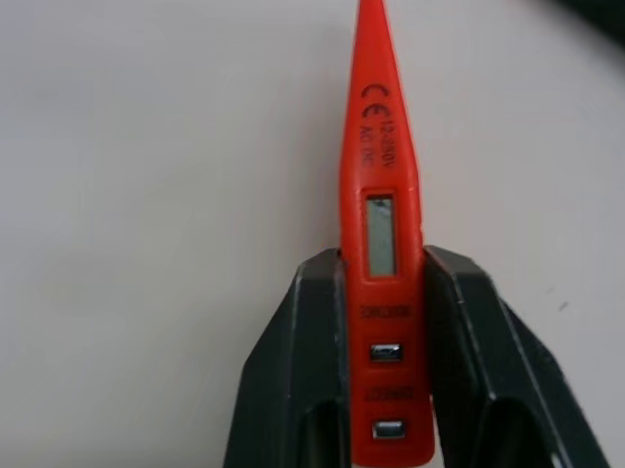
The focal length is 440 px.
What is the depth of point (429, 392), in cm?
8.1
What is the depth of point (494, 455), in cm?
6.2
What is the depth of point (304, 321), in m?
0.066
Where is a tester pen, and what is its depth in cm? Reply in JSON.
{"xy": [382, 164], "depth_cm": 8.9}
